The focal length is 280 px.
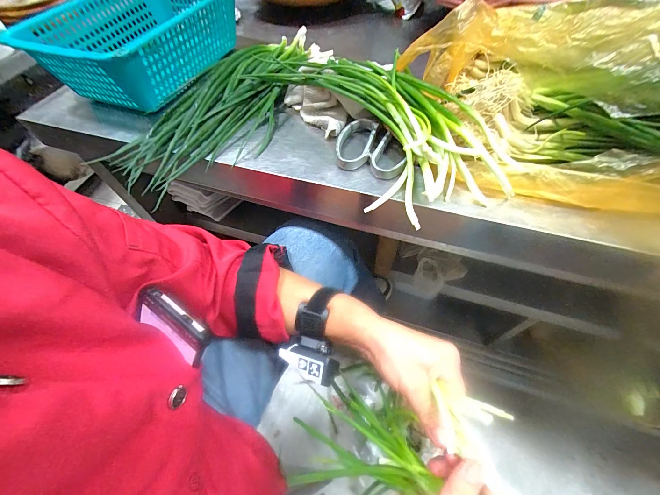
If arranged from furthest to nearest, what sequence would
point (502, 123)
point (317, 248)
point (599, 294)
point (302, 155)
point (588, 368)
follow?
point (588, 368), point (599, 294), point (317, 248), point (302, 155), point (502, 123)

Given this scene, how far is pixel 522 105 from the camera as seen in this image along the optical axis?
30.2 cm

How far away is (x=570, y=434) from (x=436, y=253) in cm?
74.0

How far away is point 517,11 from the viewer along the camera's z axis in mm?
320

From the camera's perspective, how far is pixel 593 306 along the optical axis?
1.623ft

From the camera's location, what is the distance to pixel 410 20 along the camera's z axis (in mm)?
562

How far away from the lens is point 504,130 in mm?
295

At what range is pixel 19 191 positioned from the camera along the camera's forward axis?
0.584ft

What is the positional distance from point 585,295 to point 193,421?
24.67 inches

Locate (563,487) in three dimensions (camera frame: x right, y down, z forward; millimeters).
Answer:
(633, 651, 762)

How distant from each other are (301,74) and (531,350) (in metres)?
0.837

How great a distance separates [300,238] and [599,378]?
0.786 m

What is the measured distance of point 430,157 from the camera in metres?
0.270

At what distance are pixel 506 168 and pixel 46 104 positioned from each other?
2.120ft

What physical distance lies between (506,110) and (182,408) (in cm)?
41.3

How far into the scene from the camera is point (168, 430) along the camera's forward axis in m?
0.208

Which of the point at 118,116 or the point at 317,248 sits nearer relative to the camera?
the point at 317,248

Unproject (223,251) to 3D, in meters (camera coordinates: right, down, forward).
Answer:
(-0.129, 0.005, 0.342)

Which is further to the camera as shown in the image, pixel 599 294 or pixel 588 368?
pixel 588 368

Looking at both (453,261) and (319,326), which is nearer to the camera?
(319,326)

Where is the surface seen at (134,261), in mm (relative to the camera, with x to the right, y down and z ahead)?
(-165, 12, 238)

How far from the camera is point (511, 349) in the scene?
0.759 meters

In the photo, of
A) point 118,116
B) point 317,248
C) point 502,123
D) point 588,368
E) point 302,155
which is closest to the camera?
point 502,123
